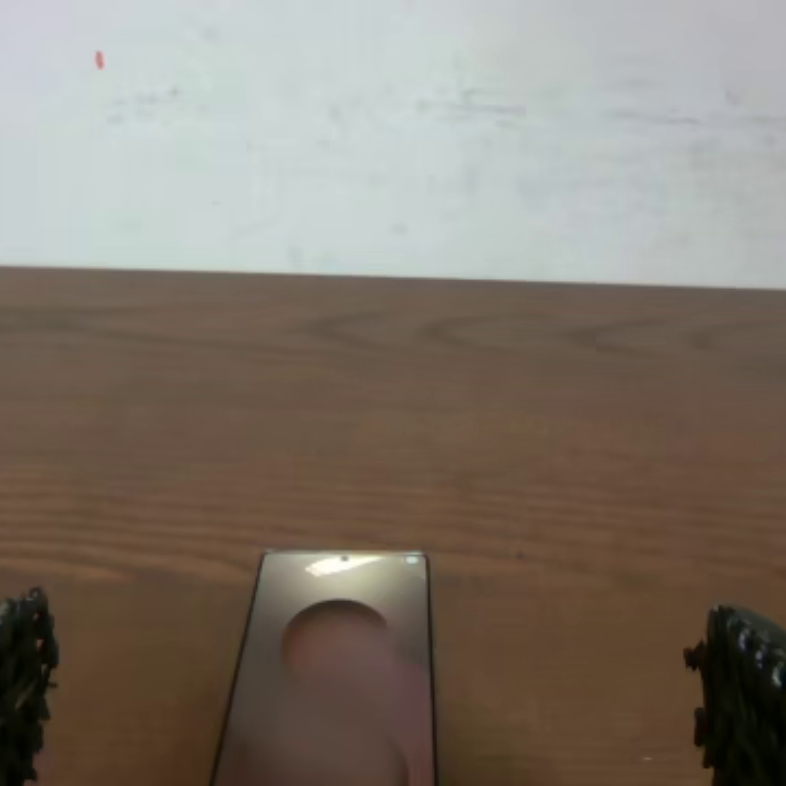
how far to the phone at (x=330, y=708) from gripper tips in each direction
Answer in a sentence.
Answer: The phone at (x=330, y=708) is 0.023 m to the left, 0.155 m down and 0.119 m forward.
